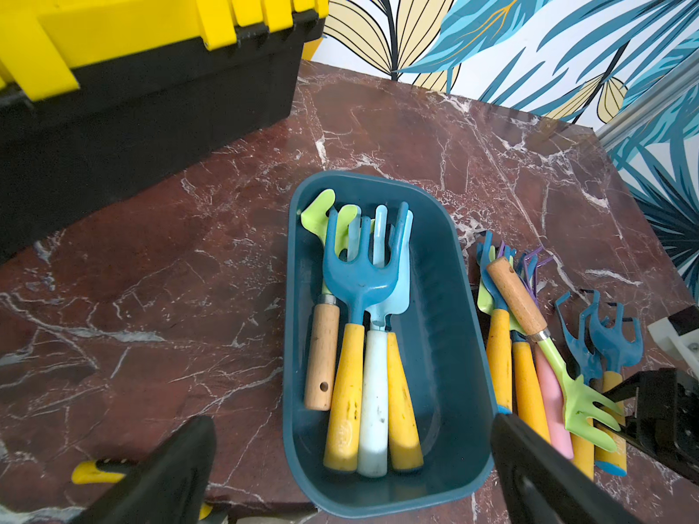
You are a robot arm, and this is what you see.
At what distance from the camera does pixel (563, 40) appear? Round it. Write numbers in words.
Forty-seven centimetres
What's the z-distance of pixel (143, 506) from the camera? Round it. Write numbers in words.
Seven centimetres
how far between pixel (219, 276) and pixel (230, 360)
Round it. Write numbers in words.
Seven centimetres
